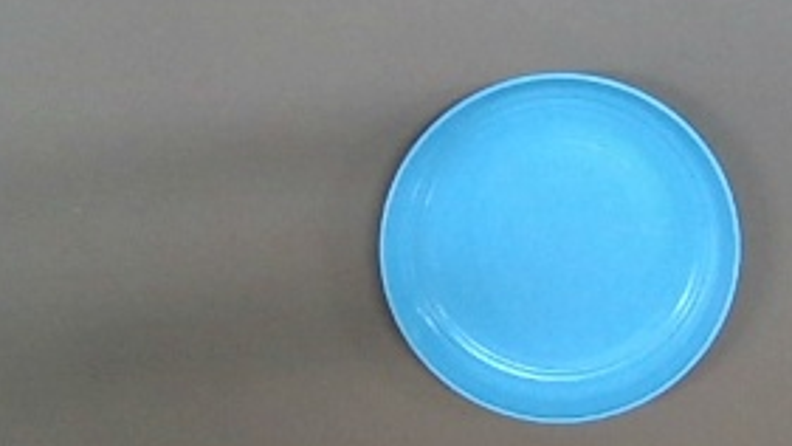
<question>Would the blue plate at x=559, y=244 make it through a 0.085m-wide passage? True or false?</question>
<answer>false</answer>
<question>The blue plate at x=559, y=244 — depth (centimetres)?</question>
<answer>61.8cm</answer>
